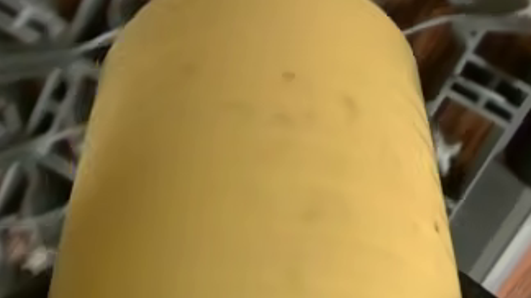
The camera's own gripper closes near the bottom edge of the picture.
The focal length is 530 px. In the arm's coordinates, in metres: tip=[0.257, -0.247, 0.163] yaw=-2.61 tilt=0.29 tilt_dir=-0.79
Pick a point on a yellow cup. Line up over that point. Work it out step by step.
Yellow cup: at (256, 167)
Where the gripper would land: (277, 126)
Error right in the image ≈ 0.002 m
Error up in the image ≈ 0.029 m, after correcting for the viewing angle (in raw pixels, the point is below the landing spot)
Image right, in the arm's axes = (cos(yaw), sin(yaw)) = (cos(-2.61), sin(-2.61)) = (-0.862, -0.507)
Image up, in the arm's axes = (-sin(yaw), cos(yaw)) = (0.507, -0.862)
Move = error right * image right + error up * image up = 0.002 * (-0.862, -0.507) + 0.029 * (0.507, -0.862) = (0.013, -0.026) m
Goal = tip + move = (0.257, -0.247) + (0.013, -0.026) = (0.270, -0.273) m
Length of the move = sqrt(0.013^2 + (-0.026)^2) = 0.029 m
Lined up already (within 0.02 m)? 0.029 >= 0.02, so no
